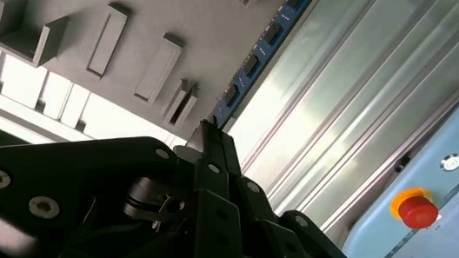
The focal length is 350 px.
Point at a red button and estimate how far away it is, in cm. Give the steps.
Location: (417, 211)
Edge pixels: (411, 197), (426, 227)
Span in the image = √((426 − 411)² + (227 − 197)²) = 34 px
True span ≈ 3.0 cm
Distance = focal length × true span / span in the image = 350 × 3.0 / 34 = 30.9 cm
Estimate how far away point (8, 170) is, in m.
0.077
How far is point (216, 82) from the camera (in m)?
0.293
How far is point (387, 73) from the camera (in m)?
0.290
